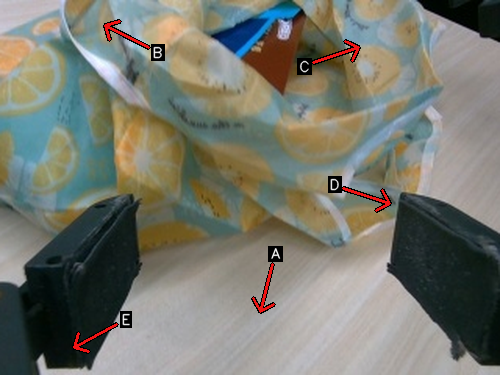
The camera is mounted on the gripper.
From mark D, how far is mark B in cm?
18.5
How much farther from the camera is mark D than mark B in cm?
6.0
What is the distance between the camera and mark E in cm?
6.5
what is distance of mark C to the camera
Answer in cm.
26.3
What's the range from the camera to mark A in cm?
17.9
